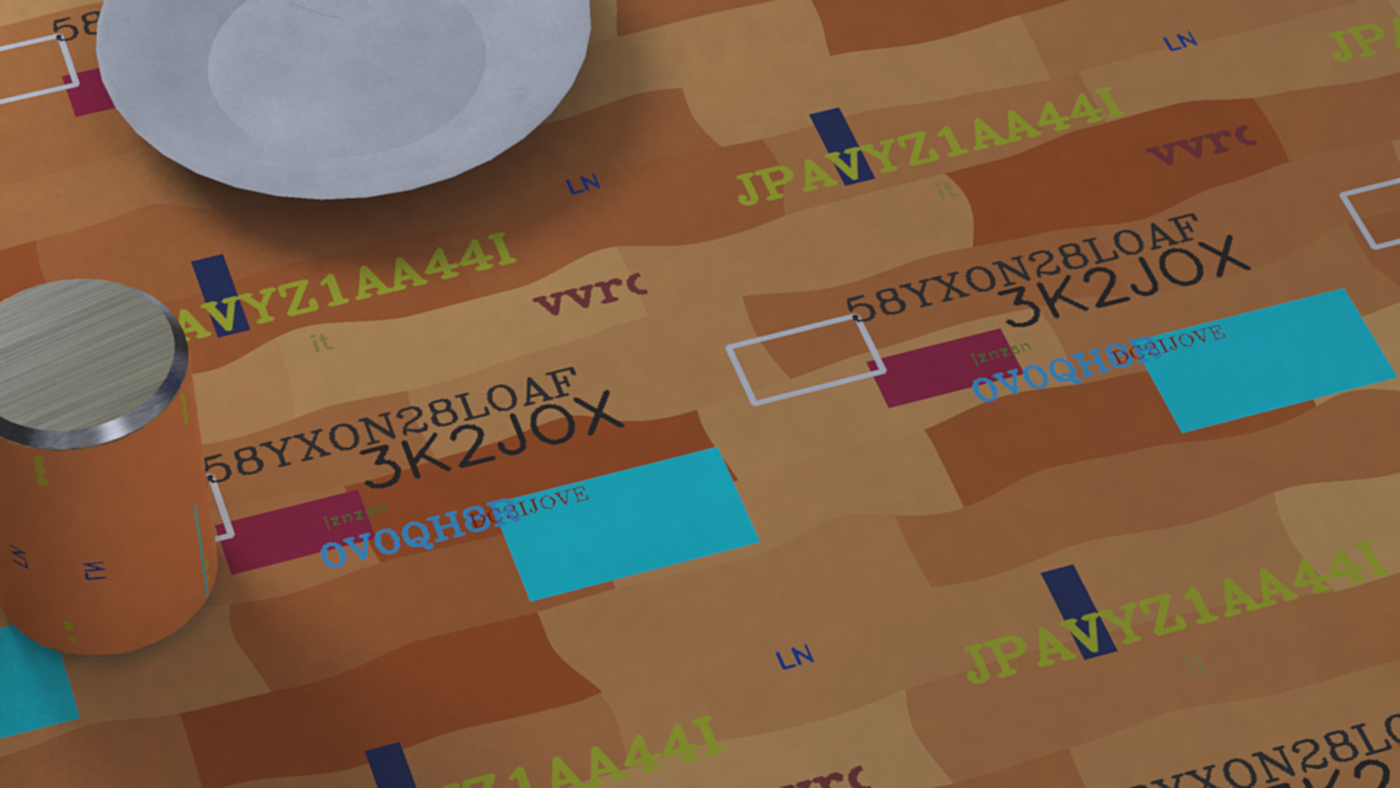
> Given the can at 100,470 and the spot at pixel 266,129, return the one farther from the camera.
The spot at pixel 266,129.
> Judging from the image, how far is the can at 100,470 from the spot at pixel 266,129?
Around 0.26 m.
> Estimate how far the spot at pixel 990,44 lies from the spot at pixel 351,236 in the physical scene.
Around 0.25 m.
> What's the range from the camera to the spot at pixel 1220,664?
Around 1.45 m.
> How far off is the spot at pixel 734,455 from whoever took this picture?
Around 1.51 m.
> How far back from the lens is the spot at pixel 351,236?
Around 1.58 m.
